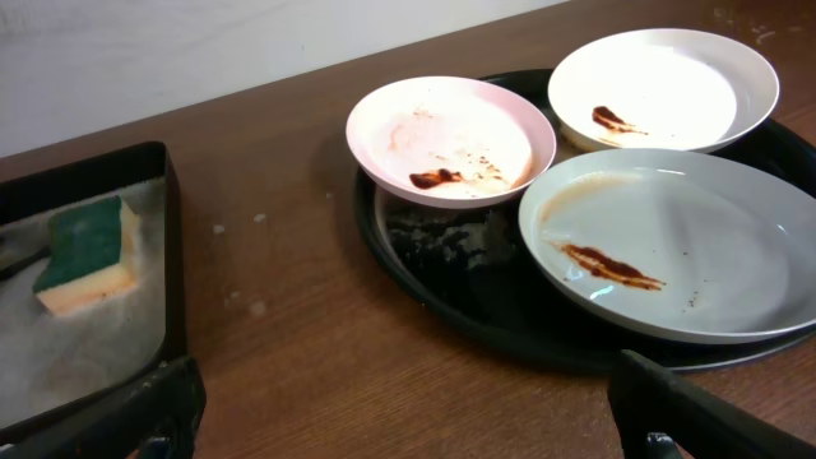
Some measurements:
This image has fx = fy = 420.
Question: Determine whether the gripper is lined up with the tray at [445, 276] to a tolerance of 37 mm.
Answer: No.

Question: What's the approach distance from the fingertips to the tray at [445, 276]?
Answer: 176 mm.

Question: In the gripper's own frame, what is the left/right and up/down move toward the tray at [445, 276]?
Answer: 26 mm right; 84 mm down.

